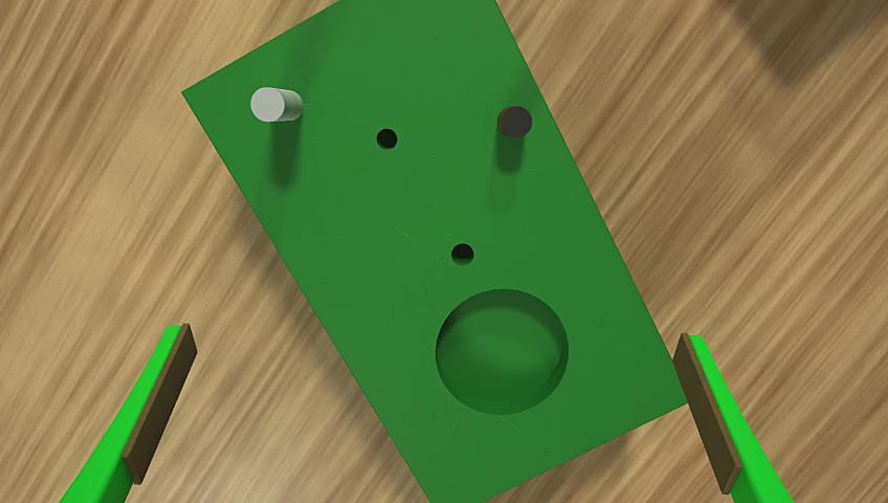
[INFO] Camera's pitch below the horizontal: 78°
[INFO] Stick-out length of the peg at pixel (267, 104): 2.2 cm
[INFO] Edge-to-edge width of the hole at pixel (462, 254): 0.7 cm
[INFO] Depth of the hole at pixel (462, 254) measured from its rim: 0.9 cm
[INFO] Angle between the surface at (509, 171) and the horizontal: 0°
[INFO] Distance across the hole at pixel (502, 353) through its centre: 4.0 cm
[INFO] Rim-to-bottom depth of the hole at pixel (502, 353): 1.0 cm
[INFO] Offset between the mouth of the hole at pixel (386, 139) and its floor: 0.9 cm
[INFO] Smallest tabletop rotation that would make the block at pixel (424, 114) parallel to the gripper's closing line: 60°
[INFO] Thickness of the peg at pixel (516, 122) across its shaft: 0.8 cm
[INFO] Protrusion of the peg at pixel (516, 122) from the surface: 1.2 cm
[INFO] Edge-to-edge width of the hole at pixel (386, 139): 0.6 cm
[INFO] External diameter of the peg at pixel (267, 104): 0.8 cm
